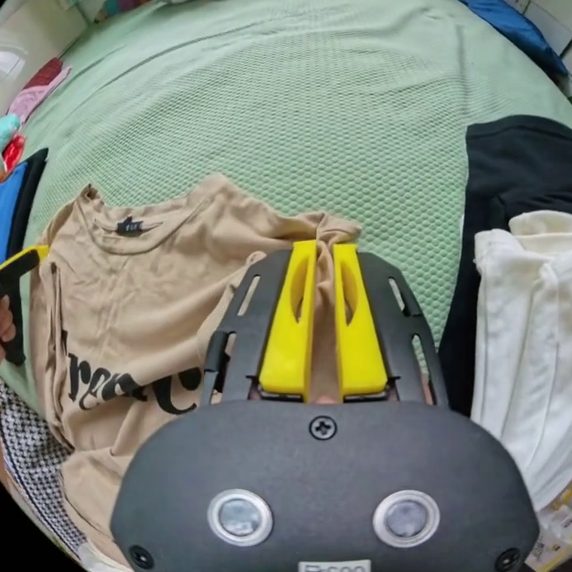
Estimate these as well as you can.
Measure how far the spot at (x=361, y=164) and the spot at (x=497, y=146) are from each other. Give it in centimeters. 12.8 cm
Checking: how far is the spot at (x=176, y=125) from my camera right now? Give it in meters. 0.225 m
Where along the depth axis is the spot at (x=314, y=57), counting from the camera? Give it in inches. 8.4 in
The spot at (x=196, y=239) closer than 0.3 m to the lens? yes
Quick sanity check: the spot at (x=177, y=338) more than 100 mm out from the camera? yes
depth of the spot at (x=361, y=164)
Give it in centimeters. 17.9 cm
